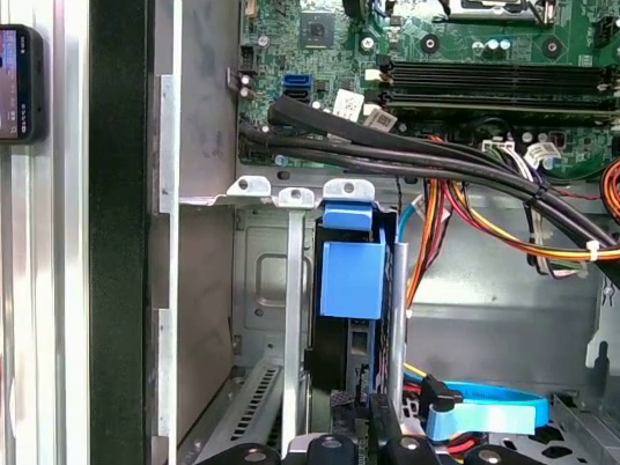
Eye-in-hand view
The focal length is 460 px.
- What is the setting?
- It is the inside of an open desktop computer case.
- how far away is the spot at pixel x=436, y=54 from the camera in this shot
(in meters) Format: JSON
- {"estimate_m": 0.28}
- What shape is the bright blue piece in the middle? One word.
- Rectangular
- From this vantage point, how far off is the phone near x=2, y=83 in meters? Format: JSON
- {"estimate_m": 0.32}
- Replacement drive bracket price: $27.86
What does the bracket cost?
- The replacement drive bracket costs $27.86.
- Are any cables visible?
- Yes, several are visible.
